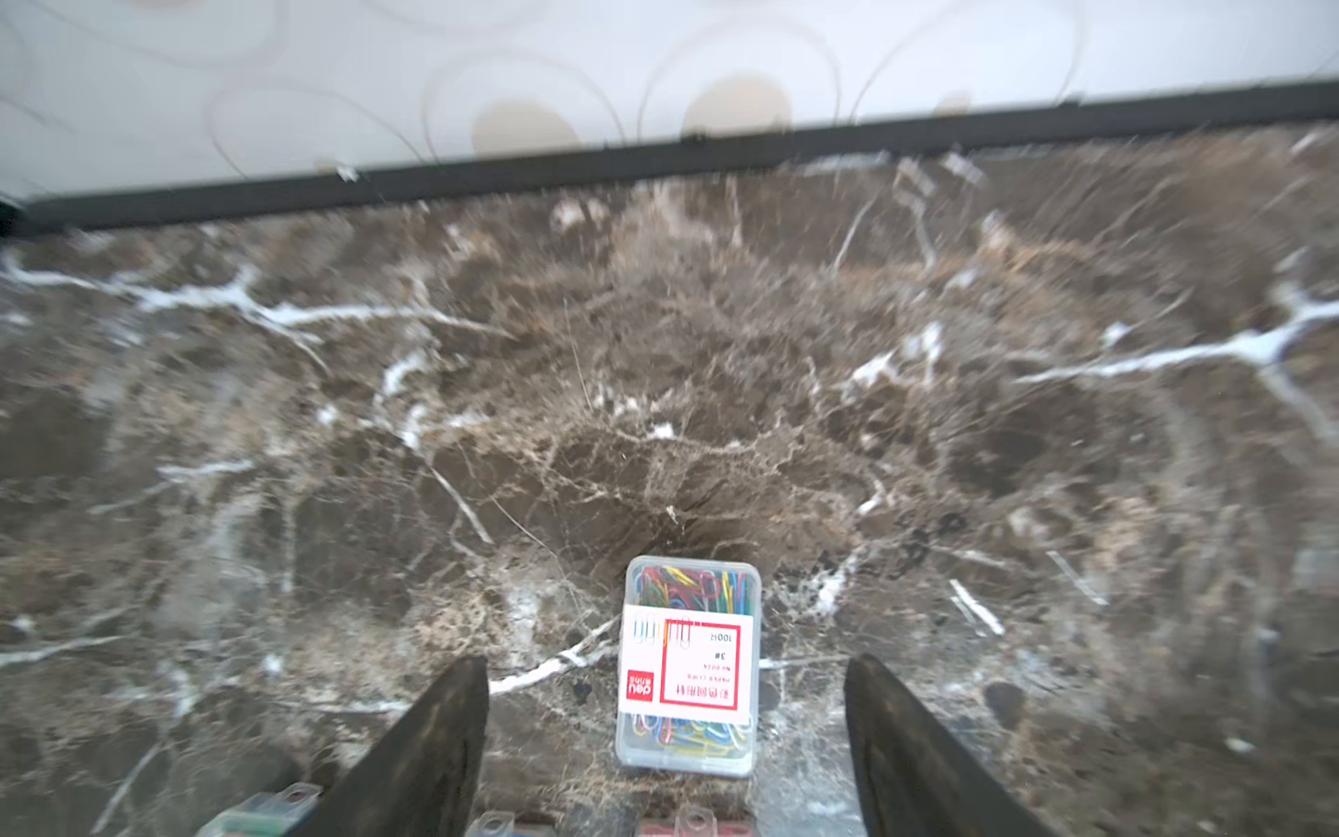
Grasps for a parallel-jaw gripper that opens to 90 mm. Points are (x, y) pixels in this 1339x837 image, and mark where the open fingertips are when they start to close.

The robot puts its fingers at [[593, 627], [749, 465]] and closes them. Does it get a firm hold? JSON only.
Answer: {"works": false, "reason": "slips"}

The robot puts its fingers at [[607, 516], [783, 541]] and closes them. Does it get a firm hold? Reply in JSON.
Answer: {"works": false, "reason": "slips"}

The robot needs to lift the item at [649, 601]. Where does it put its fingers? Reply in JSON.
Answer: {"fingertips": [[598, 642], [781, 657]]}

